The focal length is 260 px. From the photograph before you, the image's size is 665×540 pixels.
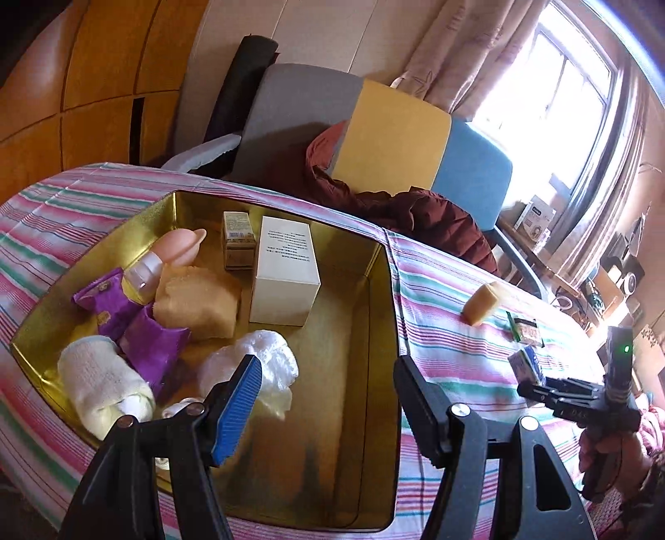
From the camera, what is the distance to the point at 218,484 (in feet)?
0.38

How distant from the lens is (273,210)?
0.28m

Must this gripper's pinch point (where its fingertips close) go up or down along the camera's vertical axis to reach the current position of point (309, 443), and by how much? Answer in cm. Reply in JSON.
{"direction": "down", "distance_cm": 7.3}

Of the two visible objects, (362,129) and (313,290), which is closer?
(313,290)

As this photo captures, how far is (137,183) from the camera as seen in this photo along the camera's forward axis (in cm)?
35.2

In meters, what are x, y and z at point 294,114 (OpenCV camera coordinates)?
(-0.121, -0.643, 0.770)

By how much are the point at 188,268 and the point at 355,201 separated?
546 millimetres

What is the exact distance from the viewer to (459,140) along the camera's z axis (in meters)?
0.79

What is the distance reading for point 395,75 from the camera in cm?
81.9

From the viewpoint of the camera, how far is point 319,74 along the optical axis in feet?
2.31

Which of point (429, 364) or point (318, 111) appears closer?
point (429, 364)

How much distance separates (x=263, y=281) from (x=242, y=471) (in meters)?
0.14

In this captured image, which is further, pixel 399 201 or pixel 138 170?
pixel 399 201

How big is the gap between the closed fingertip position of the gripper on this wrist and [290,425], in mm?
75

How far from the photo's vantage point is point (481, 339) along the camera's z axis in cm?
30.2

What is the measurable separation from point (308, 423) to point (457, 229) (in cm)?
62.4

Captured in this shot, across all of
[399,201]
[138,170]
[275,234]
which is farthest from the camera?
[399,201]

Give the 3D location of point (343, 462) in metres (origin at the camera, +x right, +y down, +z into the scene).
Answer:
(0.012, 0.122, 0.151)

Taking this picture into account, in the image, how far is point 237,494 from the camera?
0.376 feet

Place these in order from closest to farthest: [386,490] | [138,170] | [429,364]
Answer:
[386,490], [429,364], [138,170]

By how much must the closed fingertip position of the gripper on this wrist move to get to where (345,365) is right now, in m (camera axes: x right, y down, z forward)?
(0.016, 0.031, 0.085)

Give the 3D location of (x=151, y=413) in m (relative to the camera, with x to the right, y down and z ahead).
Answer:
(-0.108, 0.077, 0.116)

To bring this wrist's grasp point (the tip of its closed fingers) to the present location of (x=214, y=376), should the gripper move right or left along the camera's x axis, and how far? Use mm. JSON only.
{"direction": "left", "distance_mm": 68}

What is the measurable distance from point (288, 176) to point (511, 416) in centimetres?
73.7

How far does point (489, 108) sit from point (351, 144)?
0.86 meters

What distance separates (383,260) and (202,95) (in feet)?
4.26

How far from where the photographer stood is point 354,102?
74.7cm
